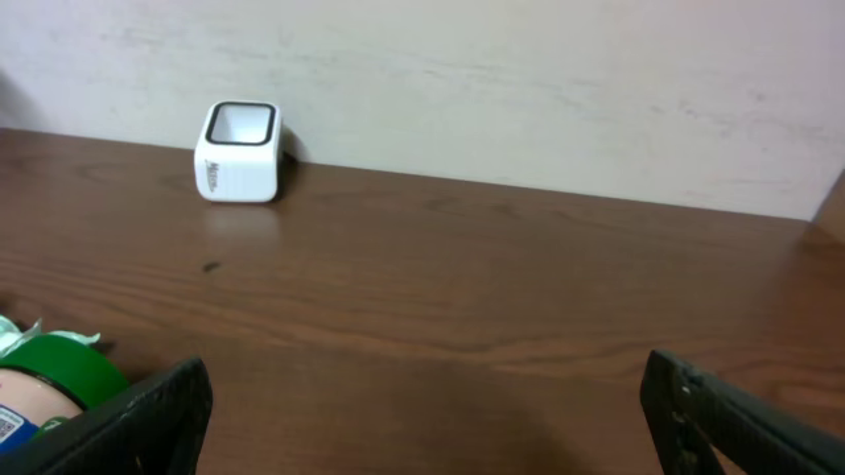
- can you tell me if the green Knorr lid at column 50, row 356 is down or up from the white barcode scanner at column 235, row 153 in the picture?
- Down
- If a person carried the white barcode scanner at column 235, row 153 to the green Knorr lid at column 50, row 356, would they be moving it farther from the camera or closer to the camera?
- Closer
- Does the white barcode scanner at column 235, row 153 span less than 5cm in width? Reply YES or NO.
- NO
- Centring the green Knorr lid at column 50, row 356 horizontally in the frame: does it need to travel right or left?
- Right
